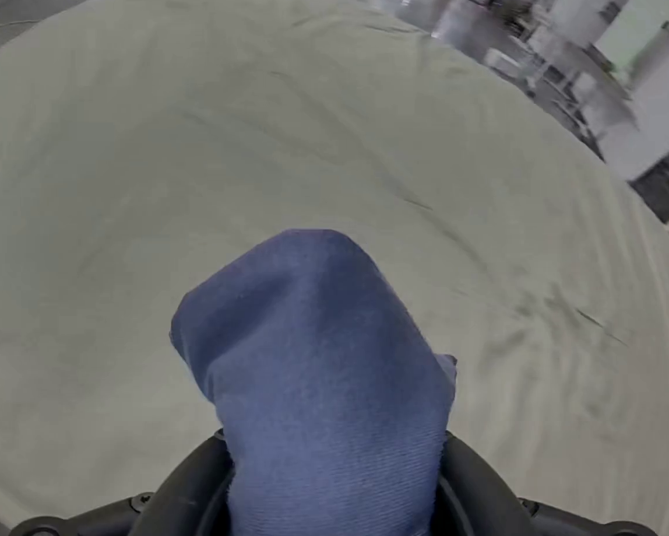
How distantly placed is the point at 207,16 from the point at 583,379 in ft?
2.65

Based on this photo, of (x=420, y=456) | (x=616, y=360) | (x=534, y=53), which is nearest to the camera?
(x=420, y=456)

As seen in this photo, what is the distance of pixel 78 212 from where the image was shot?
0.744 ft

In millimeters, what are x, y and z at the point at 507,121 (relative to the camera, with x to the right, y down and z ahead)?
(377, -321, 616)

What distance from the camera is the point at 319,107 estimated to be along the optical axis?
1.289ft

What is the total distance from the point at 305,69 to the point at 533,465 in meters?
0.57

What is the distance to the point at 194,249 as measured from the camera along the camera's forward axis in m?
0.25

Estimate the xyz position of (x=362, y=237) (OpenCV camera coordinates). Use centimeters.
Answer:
(2.6, -2.9, 31.0)

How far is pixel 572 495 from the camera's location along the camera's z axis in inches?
9.59

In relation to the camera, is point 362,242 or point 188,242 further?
point 362,242

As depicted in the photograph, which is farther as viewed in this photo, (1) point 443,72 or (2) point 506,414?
(1) point 443,72

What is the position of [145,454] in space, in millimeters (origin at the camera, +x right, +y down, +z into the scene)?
(-121, 119, 168)

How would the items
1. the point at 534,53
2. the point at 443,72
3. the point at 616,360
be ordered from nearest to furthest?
1. the point at 616,360
2. the point at 443,72
3. the point at 534,53

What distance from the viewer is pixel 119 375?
7.32 inches

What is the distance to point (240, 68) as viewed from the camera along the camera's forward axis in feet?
1.28

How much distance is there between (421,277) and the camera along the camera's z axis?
0.31m

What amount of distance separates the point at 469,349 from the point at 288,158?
0.26 meters

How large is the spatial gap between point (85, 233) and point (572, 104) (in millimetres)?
4806

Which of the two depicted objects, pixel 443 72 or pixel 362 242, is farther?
pixel 443 72

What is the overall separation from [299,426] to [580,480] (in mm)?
398

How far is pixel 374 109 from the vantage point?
0.43m

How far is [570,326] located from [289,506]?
439 mm

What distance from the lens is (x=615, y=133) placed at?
7.898 ft
